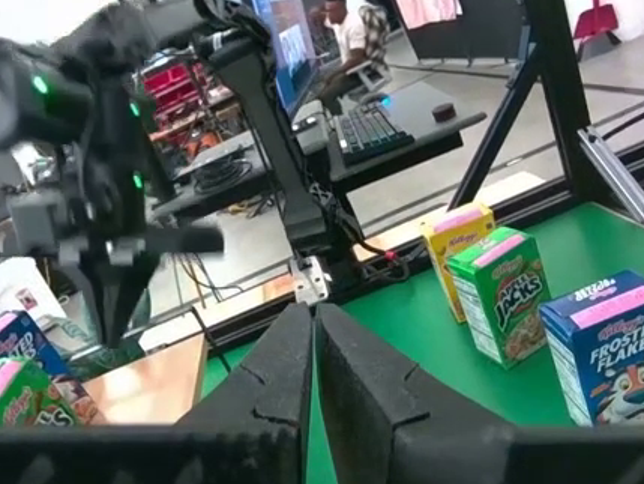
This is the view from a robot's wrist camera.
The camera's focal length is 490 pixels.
| closest between the surface at <383, 104> and the surface at <361, 283> | the surface at <361, 283> |
| sensor-to-surface at <575, 343> distance | 356 millimeters |
| further back: the surface at <550, 101> or the surface at <547, 405> | the surface at <550, 101> |
| distance from camera to the surface at <631, 84> | 3204 millimeters |
| 3D distance between the surface at <383, 104> and the surface at <631, 84> | 2527 millimeters |
| distance from camera to the surface at <545, 230> | 698 millimeters |
